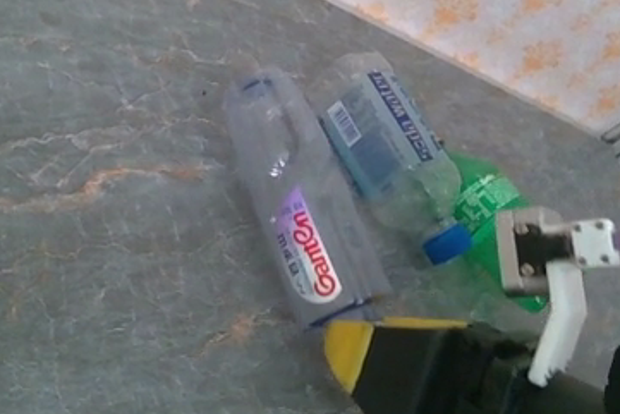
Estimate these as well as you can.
If the gripper must move toward the green bottle at pixel <486, 194>, should it shift left or right in the camera image?
A. right B. left
A. right
Suppose the blue cap at pixel <452, 241> is slid to the right in the camera's view while the gripper stays still. Relative to the gripper, is the blue cap at pixel <452, 241> moving away from it or toward it?
A. toward it B. away from it
B. away from it
